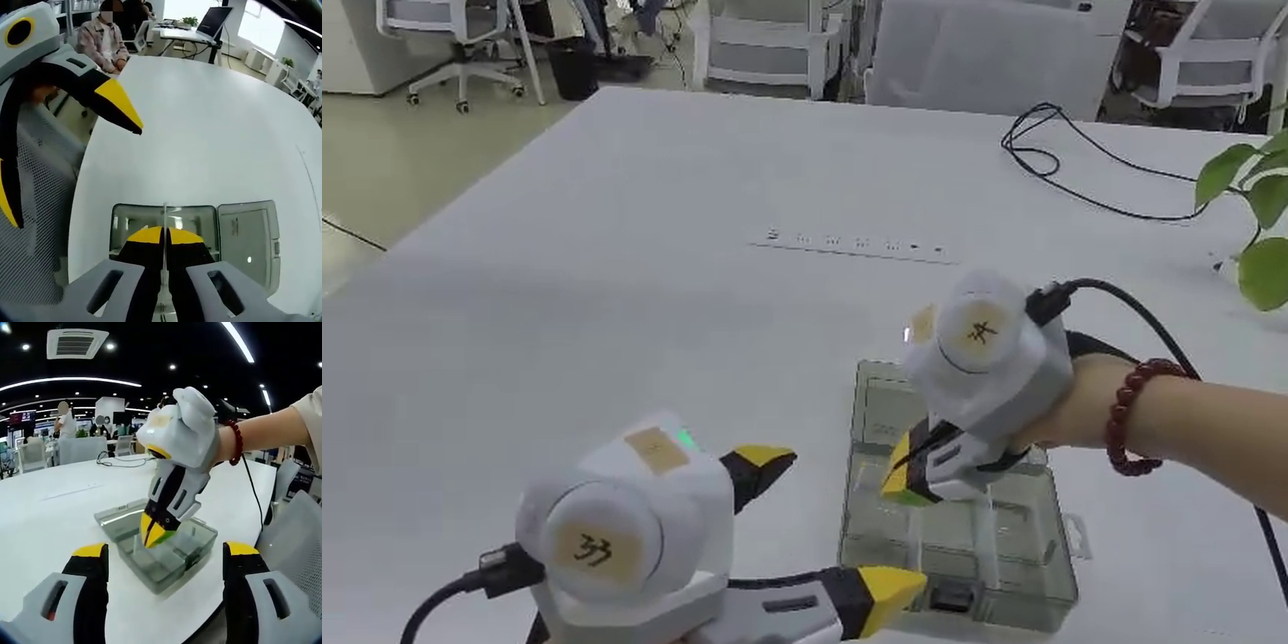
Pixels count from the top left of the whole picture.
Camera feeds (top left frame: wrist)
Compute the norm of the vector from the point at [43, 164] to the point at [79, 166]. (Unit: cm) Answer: 7.2 cm
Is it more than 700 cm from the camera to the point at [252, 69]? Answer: No
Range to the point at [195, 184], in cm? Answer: 21.1 cm
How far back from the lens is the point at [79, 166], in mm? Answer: 227 mm
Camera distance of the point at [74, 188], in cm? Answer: 21.4 cm
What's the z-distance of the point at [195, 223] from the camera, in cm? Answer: 17.3 cm
